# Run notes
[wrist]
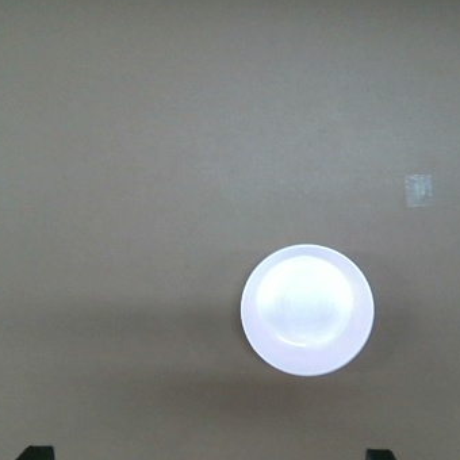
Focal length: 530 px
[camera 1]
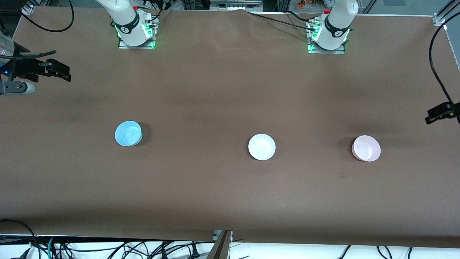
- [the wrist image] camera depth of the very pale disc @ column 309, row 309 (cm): 51.4
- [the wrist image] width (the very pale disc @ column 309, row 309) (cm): 12.2
